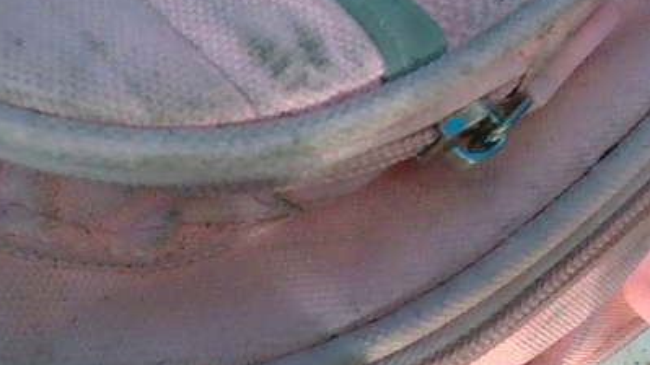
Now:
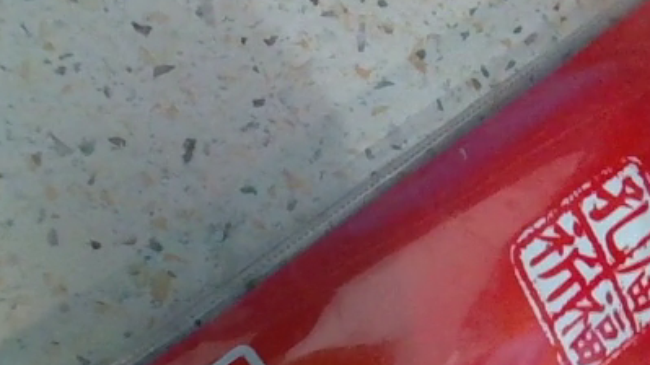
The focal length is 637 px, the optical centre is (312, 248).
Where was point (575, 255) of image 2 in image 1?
out of view
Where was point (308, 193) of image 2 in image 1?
out of view
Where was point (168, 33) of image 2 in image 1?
out of view
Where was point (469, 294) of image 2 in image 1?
out of view
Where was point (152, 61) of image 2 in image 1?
out of view
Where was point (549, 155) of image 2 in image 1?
out of view
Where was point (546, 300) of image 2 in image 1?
out of view
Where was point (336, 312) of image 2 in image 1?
out of view
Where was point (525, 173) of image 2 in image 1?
out of view
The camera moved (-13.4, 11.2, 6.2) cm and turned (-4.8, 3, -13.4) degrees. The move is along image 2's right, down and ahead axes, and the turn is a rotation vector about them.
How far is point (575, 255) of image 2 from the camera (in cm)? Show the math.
Match in image 1: out of view, so can't triangulate
Depth by eye ≈ 12.4 cm
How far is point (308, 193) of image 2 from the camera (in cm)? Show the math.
Match in image 1: out of view, so can't triangulate
Depth by eye ≈ 11.8 cm
